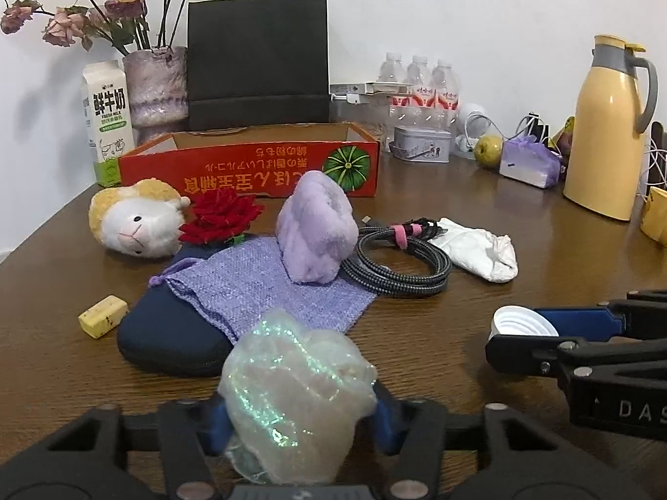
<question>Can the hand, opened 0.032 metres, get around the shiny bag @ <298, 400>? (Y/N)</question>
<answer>N</answer>
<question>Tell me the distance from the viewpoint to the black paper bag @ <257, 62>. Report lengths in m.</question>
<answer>0.544 metres</answer>
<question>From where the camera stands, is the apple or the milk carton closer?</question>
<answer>the milk carton</answer>
